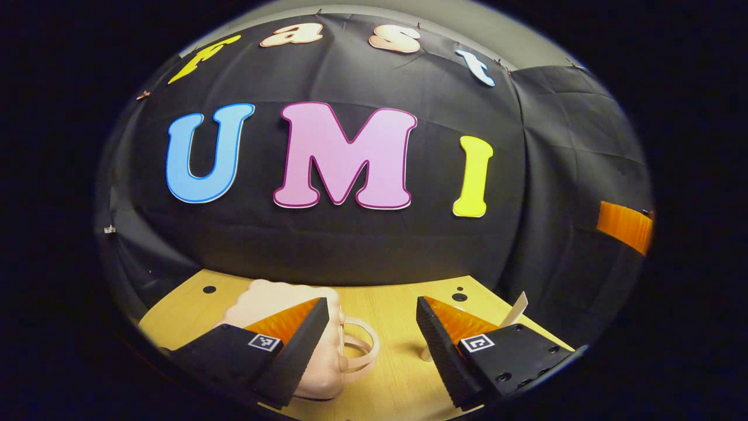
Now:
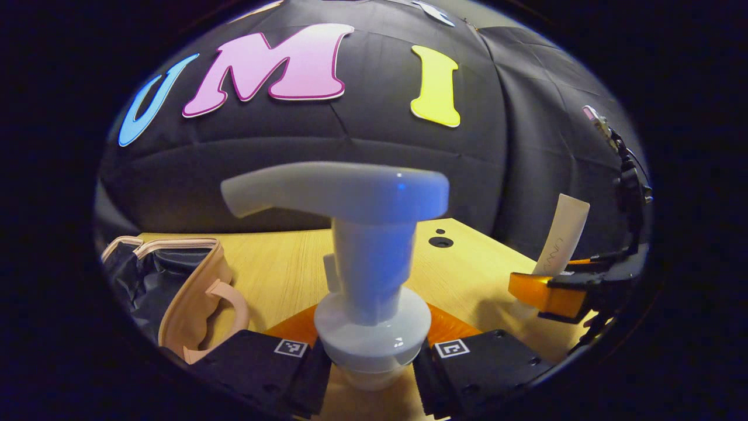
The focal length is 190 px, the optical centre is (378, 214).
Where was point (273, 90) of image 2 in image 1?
[360, 198]
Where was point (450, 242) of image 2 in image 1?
[465, 297]
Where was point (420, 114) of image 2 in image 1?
[458, 214]
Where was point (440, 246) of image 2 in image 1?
[458, 300]
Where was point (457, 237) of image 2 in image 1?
[470, 294]
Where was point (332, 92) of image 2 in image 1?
[403, 203]
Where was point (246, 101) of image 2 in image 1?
[338, 205]
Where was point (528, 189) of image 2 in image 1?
[530, 252]
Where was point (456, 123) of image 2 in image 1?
[482, 212]
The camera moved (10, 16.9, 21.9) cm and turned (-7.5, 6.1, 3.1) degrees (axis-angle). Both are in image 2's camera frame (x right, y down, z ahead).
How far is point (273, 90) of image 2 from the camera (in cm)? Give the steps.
In image 1: (360, 198)
Lens distortion: too large to triangulate
Depth ≈ 24.7 cm
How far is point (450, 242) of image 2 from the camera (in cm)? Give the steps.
In image 1: (465, 297)
Lens distortion: too large to triangulate
Depth ≈ 40.5 cm
